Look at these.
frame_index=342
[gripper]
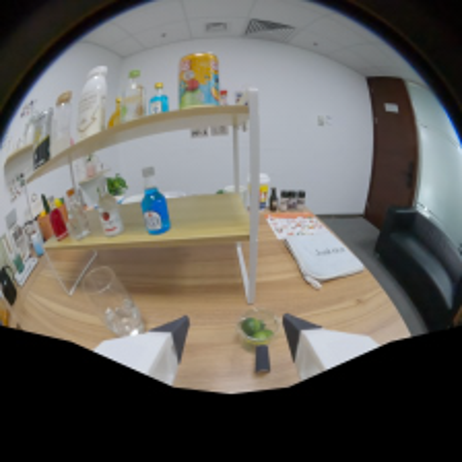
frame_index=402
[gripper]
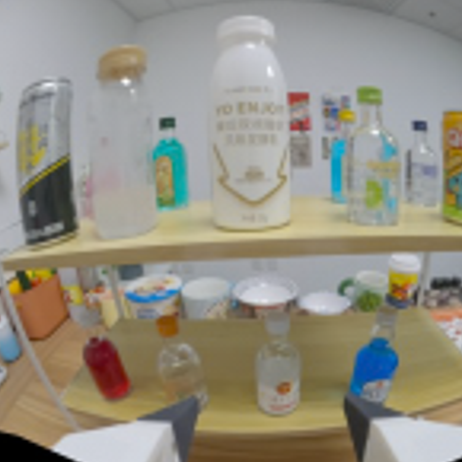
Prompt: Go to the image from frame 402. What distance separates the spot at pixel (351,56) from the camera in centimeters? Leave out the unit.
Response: 164.2

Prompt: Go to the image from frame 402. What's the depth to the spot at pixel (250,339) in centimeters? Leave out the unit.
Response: 33.2

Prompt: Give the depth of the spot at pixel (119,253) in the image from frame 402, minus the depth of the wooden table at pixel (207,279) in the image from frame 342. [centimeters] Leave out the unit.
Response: -23.4

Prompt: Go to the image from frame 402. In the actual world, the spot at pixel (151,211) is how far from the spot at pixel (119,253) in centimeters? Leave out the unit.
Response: 4.5

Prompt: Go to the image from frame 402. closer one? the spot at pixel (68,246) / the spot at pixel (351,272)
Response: spot at pixel (68,246)

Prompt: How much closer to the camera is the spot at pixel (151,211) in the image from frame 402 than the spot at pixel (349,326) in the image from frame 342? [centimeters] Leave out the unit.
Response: 5.3

